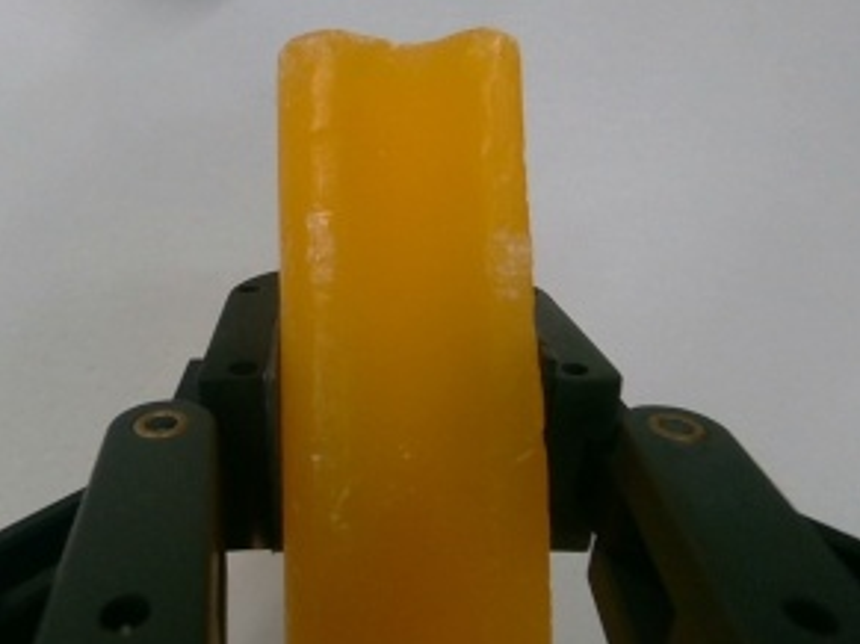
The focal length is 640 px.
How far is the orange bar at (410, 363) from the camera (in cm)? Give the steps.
Physical span ~ 3.3 cm
Endpoints: (282, 366), (539, 361)
Apparent span = sqrt((539 - 282)**2 + (366 - 361)**2) = 257 px
Depth = focal length * physical span / apparent span = 640 * 3.3 / 257 = 8.2 cm
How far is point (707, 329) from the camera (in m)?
0.183
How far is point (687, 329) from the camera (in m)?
0.183
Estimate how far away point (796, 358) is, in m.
0.182
